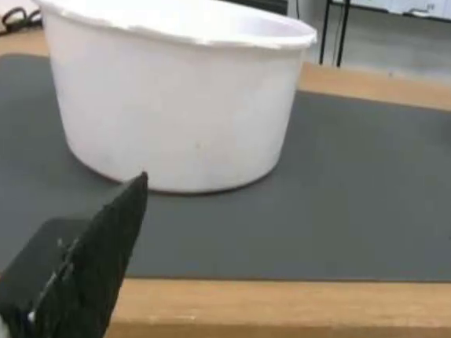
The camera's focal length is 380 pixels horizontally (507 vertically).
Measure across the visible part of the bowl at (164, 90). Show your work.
True span ≈ 18.4 cm
Edges: (51, 65), (289, 118)
Span in pixels = √((289 − 51)² + (118 − 65)²) = 244 px
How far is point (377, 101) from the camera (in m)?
0.641
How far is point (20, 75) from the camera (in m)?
0.451
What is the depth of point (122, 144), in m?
0.271
